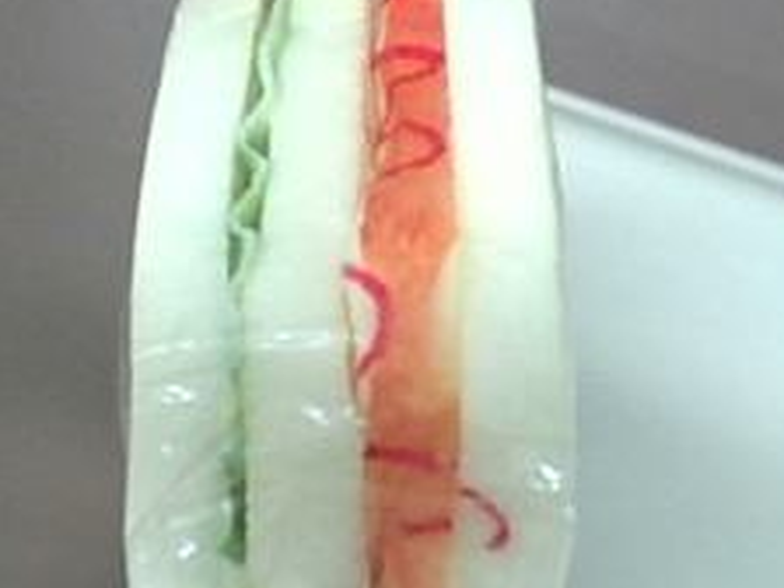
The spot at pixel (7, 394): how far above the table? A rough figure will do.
around 0.00 metres
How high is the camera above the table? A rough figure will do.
around 0.36 metres
